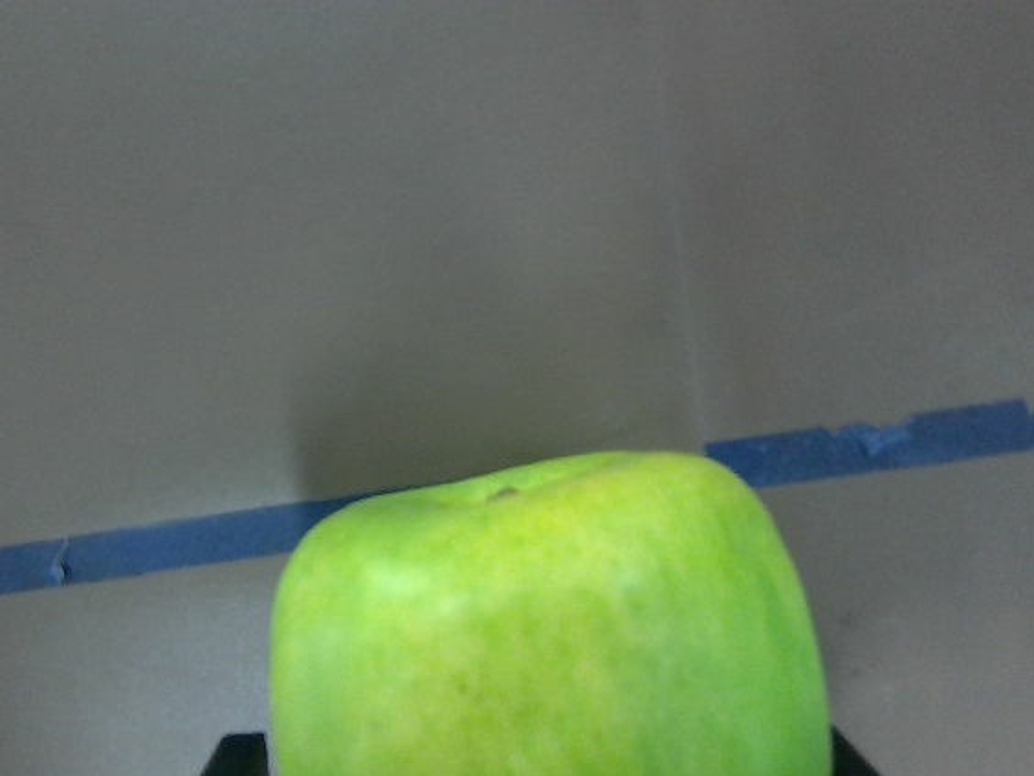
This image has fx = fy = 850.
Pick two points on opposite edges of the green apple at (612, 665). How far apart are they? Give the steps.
Physical span ≈ 8.5 cm
Edge pixels: (272, 665), (820, 665)
Span in pixels = 820 - 272 = 548 px
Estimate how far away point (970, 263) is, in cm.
15.6
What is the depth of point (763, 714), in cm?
11.9
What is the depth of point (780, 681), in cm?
12.3
